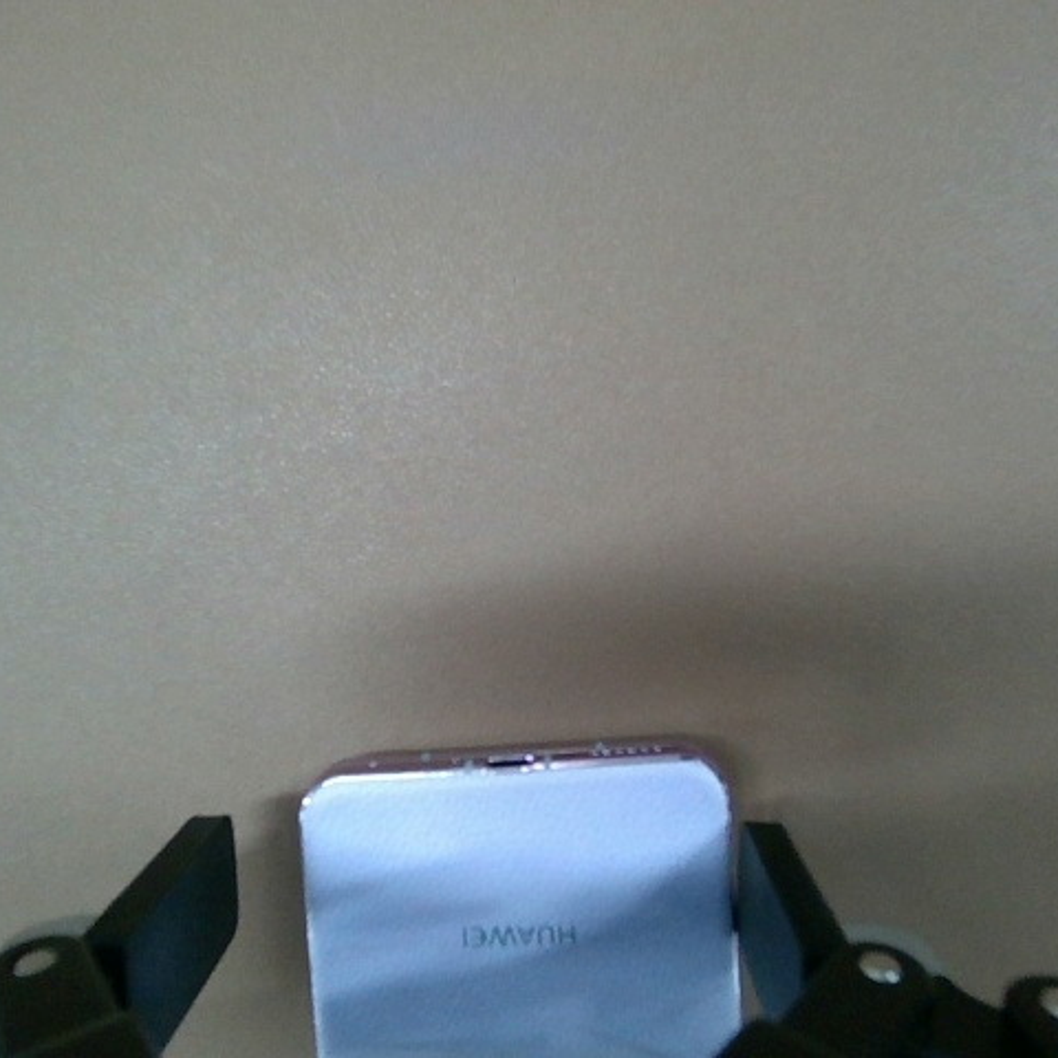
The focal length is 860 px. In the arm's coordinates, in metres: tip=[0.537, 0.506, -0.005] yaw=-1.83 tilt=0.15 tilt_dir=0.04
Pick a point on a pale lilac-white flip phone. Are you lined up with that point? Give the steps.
Pale lilac-white flip phone: at (525, 882)
Going straight down, the gripper lands at: (493, 842)
Gap right in the image ~ 0.007 m
Gap up in the image ~ 0.000 m
Image right, in the arm's axes = (cos(yaw), sin(yaw)) = (cos(-1.83), sin(-1.83)) = (-0.256, -0.967)
Image up, in the arm's axes = (-sin(yaw), cos(yaw)) = (0.967, -0.256)
Move = gap right * image right + gap up * image up = 0.007 * (-0.256, -0.967) + 0.000 * (0.967, -0.256) = (-0.002, -0.007) m
Goal = tip + move = (0.537, 0.506) + (-0.002, -0.007) = (0.535, 0.499) m
Length of the move = sqrt((-0.002)**2 + (-0.007)**2) = 0.007 m
Lined up (within 0.02 m)? 0.007 < 0.02, so yes
